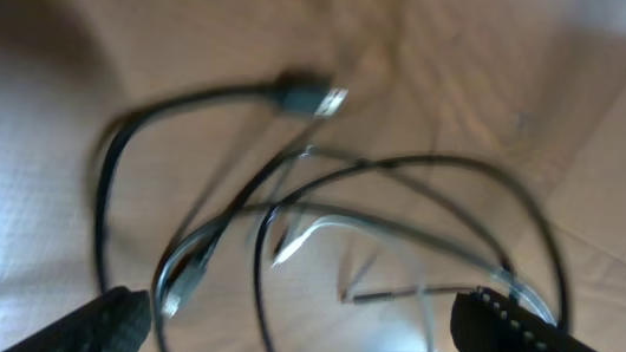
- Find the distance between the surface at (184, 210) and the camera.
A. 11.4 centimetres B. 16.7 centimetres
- B.
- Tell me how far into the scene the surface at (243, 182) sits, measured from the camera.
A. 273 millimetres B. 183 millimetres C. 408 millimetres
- B.
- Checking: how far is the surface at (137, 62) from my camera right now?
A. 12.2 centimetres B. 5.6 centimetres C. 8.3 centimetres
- A.
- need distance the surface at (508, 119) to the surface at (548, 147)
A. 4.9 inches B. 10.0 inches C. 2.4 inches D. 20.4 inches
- B.
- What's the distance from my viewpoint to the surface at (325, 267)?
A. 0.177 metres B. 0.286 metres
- B.
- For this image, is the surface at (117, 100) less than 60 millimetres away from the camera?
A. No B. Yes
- A.
